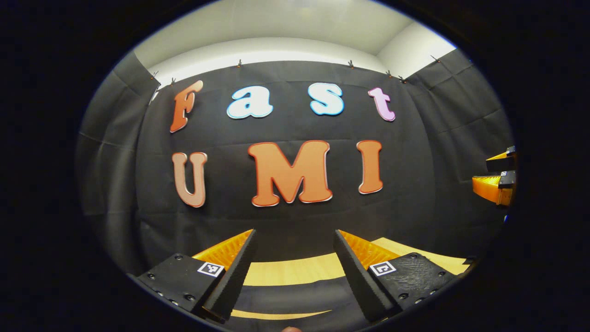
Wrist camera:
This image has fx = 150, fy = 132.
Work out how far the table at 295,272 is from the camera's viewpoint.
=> I'd estimate 55.4 cm.
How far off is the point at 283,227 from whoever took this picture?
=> Depth: 64.6 cm.
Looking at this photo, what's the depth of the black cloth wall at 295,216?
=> Close to 65.4 cm.
